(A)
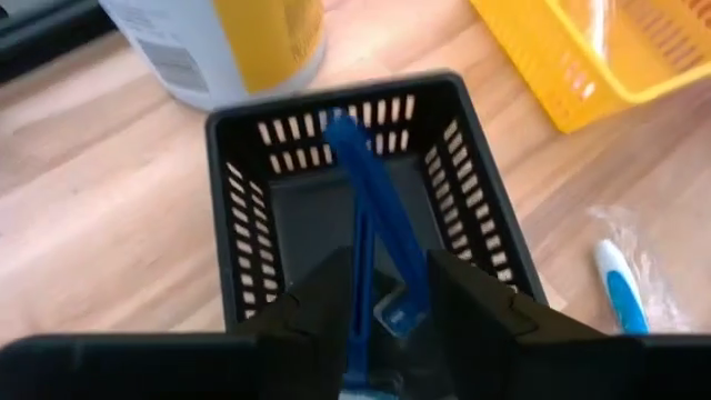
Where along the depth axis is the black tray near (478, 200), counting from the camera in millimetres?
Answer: 153 millimetres
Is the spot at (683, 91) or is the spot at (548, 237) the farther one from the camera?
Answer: the spot at (683, 91)
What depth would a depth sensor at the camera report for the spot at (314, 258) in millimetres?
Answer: 182 millimetres
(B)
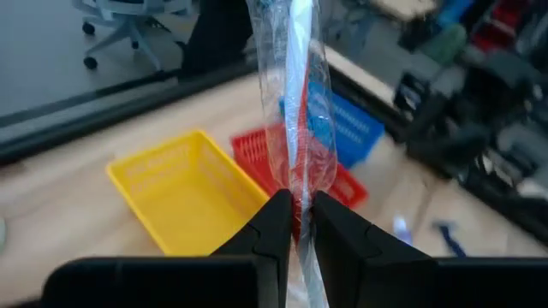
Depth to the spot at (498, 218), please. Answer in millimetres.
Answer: 471 millimetres
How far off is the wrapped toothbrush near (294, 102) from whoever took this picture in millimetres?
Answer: 107 millimetres
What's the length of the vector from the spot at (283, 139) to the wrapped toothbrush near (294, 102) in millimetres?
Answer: 15 millimetres
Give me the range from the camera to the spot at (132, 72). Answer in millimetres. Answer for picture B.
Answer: 1733 millimetres
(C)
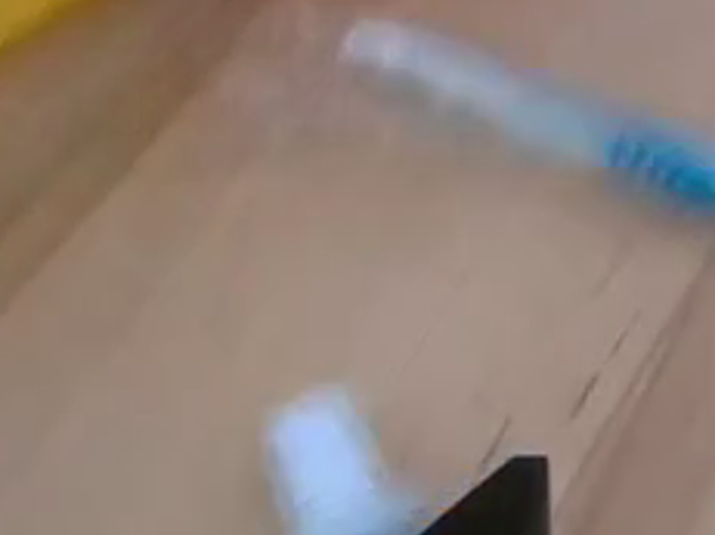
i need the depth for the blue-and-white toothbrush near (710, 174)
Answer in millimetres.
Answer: 199 millimetres
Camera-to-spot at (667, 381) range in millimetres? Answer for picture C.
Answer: 192 millimetres
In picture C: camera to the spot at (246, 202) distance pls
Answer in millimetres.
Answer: 210 millimetres
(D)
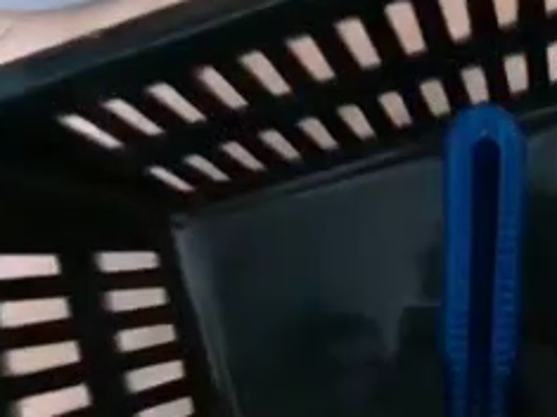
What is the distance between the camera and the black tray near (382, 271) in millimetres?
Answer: 138 millimetres
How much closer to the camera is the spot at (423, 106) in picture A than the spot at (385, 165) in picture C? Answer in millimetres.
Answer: 45 millimetres
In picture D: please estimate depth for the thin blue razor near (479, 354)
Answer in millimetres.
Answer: 98 millimetres
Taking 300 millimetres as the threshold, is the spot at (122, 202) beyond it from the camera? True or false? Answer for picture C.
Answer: false
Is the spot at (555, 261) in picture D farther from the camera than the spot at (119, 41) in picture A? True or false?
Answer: false
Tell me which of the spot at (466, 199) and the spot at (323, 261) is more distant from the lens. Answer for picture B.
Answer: the spot at (466, 199)
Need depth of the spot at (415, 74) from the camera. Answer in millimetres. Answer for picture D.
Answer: 115 millimetres
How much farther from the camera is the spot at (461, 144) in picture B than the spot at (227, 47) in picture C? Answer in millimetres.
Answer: 80 millimetres
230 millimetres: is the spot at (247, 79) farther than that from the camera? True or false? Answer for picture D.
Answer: false
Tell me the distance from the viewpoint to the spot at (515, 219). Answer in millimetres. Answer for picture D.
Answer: 94 millimetres
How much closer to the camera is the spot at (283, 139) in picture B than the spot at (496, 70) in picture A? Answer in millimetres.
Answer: 117 millimetres
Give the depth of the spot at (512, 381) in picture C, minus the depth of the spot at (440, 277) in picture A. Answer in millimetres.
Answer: 102 millimetres
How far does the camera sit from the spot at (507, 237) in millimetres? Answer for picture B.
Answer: 447 millimetres
